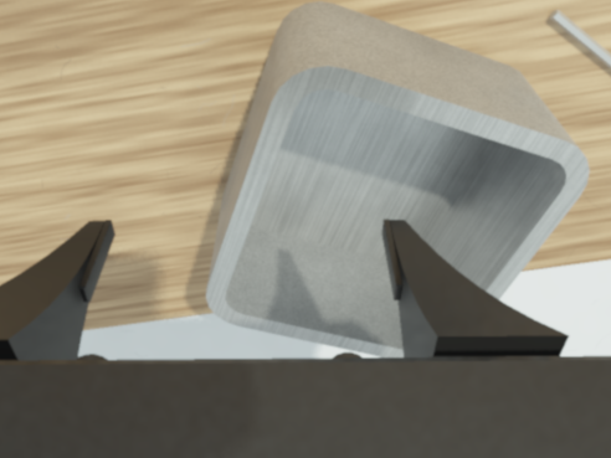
Q: lateral offset of the tray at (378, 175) from the gripper fingers in inches? Format: JSON Count right as positive.
A: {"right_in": 1.6}
Q: Please report the distance between the fingertips and the point at (436, 102). [inches] Format: JSON
A: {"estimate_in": 2.2}
Q: Quick one: fingertip distance to the point at (424, 65) in inches? Format: JSON
A: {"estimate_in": 2.8}
